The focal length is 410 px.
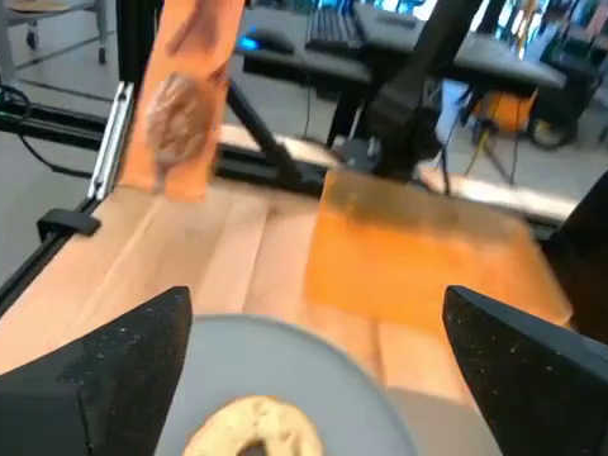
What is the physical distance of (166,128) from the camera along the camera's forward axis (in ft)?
1.208

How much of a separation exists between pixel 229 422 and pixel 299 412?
52mm

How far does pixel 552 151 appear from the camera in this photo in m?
3.520

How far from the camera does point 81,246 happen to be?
413mm

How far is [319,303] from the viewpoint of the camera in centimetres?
42.5

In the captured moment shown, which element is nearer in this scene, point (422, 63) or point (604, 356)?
point (604, 356)

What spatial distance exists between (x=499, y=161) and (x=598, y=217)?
285.8 centimetres

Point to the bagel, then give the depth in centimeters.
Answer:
(255, 432), 27.9 centimeters

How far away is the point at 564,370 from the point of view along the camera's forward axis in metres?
0.070

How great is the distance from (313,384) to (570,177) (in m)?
3.415

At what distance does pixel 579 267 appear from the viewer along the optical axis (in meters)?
0.491

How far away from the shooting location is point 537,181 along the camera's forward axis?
2.906 m

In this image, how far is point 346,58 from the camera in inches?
39.26

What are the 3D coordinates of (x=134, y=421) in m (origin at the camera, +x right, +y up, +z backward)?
(-0.031, -0.035, -0.073)

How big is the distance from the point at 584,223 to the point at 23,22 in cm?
306.3

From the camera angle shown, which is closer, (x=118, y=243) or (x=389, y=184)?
(x=118, y=243)

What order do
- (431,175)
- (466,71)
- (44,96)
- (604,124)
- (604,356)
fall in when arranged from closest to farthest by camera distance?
(604,356) → (431,175) → (466,71) → (44,96) → (604,124)

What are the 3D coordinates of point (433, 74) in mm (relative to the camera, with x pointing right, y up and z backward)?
(165, 196, -535)
